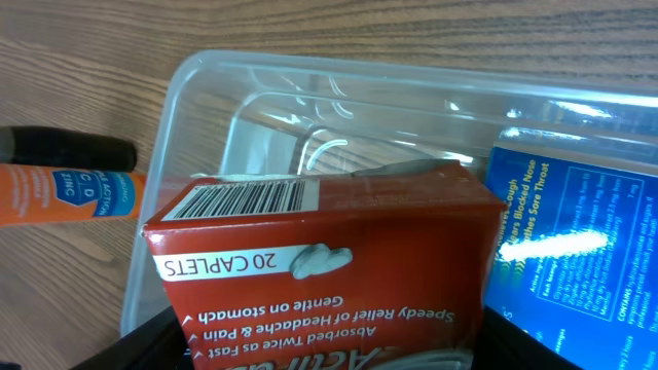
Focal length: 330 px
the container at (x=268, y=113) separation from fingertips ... 17.3 centimetres
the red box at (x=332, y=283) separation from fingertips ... 3.7 centimetres
